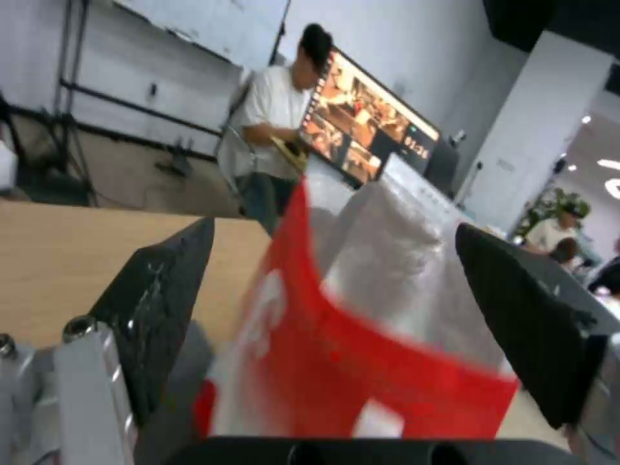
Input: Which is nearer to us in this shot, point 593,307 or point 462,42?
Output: point 593,307
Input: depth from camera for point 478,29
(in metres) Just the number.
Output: 5.35
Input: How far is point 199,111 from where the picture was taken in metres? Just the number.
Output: 3.06
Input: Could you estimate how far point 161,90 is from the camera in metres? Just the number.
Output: 2.75
